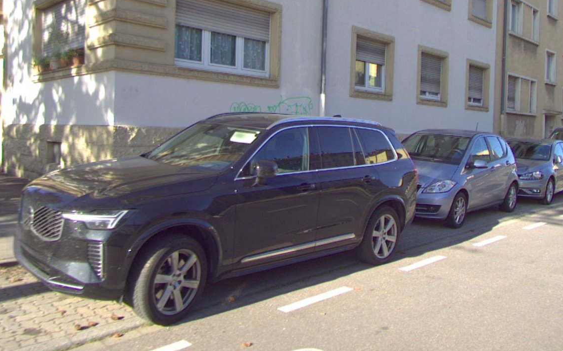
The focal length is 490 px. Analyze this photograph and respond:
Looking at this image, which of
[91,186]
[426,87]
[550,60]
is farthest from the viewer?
[550,60]

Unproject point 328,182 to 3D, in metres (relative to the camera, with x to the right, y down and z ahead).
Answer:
(0.48, 0.07, 5.21)

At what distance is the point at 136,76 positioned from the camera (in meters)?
8.46

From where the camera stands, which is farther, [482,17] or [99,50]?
[482,17]

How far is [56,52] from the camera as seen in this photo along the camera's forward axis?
31.5ft

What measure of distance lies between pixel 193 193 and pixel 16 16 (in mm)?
10301

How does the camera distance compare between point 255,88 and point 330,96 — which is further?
point 330,96

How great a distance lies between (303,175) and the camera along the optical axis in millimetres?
4939

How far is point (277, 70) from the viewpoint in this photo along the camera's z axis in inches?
428

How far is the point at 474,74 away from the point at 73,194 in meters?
17.0

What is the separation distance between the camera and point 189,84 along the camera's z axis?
9.27 m

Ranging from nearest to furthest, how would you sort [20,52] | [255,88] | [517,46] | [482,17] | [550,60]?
[255,88] < [20,52] < [482,17] < [517,46] < [550,60]

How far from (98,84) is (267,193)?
5376 millimetres

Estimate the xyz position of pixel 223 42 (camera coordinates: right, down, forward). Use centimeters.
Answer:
(-122, -267, 1008)

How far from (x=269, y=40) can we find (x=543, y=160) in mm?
6860

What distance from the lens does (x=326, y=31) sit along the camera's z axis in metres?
11.8

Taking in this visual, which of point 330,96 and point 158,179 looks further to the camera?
point 330,96

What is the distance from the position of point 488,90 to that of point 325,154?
15942 millimetres

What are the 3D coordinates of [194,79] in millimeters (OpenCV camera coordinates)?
(-1690, -1783, 9360)

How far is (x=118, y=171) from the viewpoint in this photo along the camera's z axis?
429cm

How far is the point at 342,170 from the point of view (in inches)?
215

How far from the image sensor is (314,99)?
39.2 feet

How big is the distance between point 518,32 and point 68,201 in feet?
70.7
